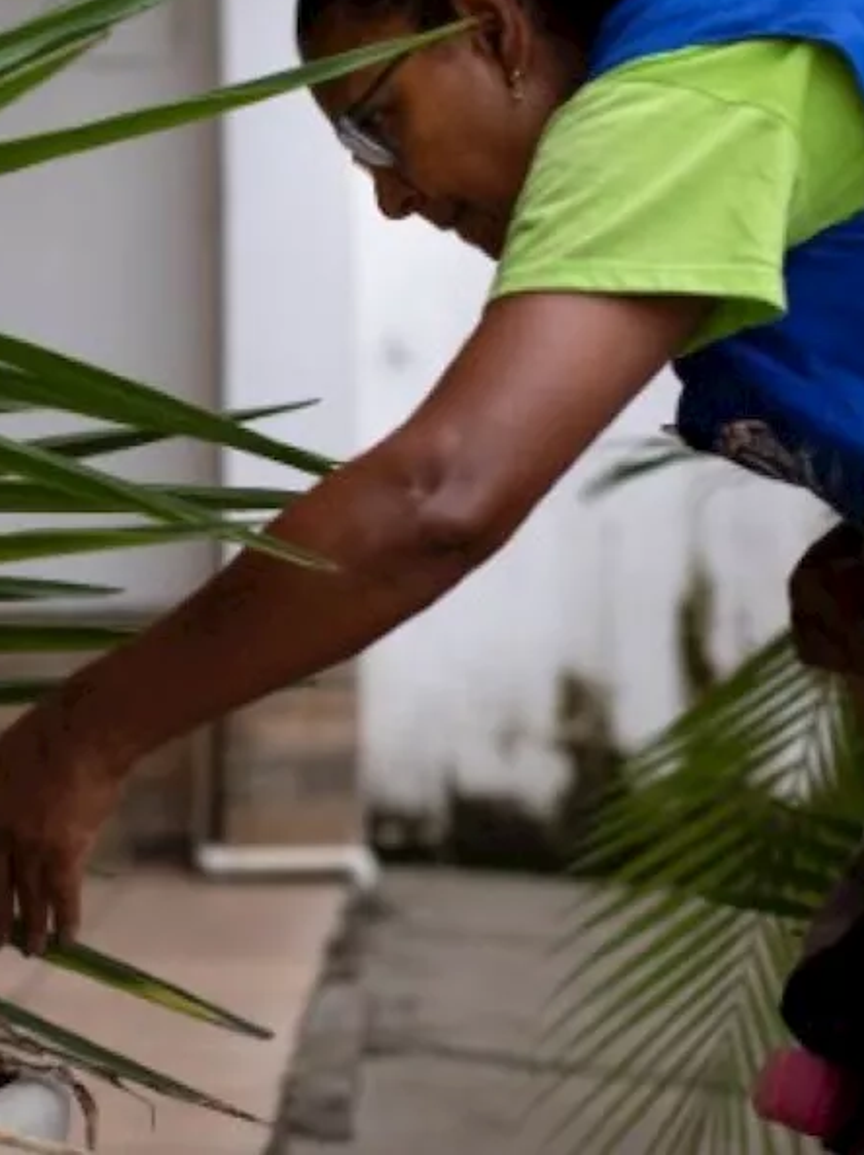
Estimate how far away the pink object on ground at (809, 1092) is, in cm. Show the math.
Edge pixels: (759, 1071), (850, 1117)
Actual size: about 6.1 cm
Apparent size = sqrt((850 - 759)^2 + (1117 - 1071)^2) = 102 px
Focal length: about 3060 px
Depth = focal length * actual size / apparent size = 3060 * 6.1 / 102 = 183.0 cm
